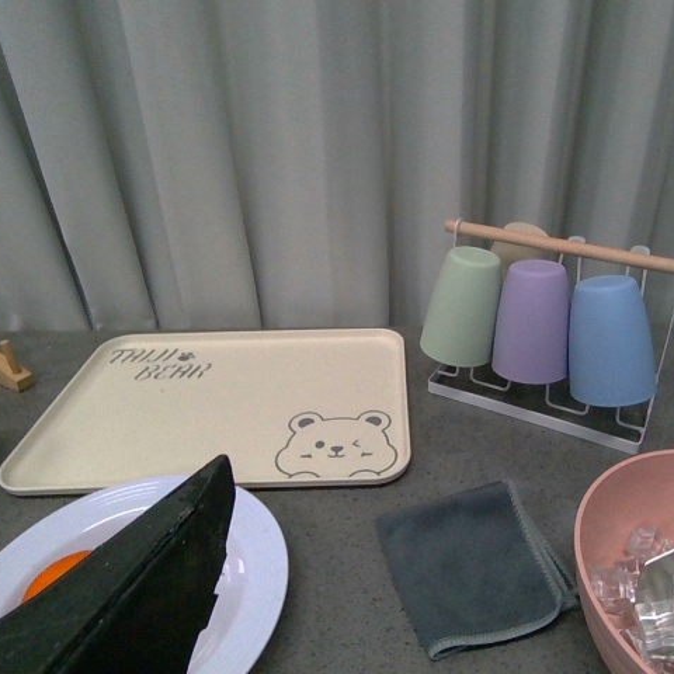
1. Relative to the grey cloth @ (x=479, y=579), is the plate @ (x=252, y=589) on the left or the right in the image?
Left.
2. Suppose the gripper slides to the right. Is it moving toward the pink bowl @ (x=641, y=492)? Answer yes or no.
Yes.
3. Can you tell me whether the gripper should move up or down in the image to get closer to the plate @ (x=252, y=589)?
Down.
